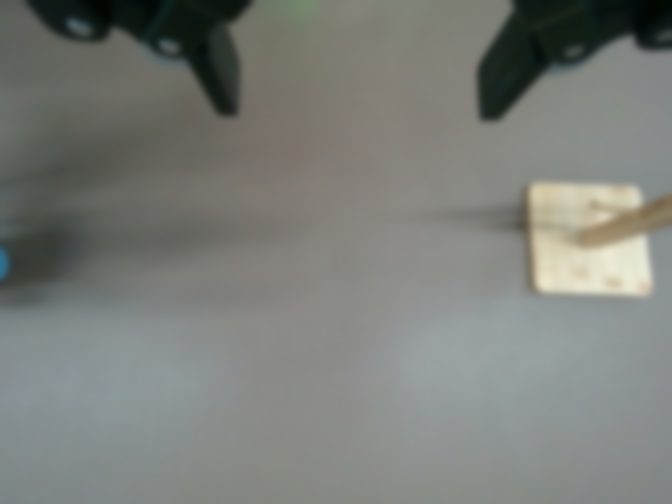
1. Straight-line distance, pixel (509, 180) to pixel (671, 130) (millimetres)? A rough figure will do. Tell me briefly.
Estimated: 263 millimetres.
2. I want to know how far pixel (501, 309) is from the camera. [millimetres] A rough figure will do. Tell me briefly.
It's roughly 569 millimetres from the lens.
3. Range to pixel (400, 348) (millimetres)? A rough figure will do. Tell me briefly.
Pixel (400, 348) sits about 561 millimetres away.
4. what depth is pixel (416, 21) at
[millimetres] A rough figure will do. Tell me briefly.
Pixel (416, 21) sits about 664 millimetres away.
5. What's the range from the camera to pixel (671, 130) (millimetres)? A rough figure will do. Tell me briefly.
I'd say 616 millimetres.
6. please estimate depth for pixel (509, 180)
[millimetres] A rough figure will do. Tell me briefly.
Somewhere near 606 millimetres.
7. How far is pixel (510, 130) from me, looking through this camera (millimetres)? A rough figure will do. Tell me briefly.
Roughly 622 millimetres from the viewpoint.
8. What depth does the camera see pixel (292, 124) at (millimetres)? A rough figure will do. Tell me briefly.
Roughly 632 millimetres from the viewpoint.
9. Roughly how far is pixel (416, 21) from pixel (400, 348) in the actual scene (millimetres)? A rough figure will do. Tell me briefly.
That's roughly 522 millimetres.
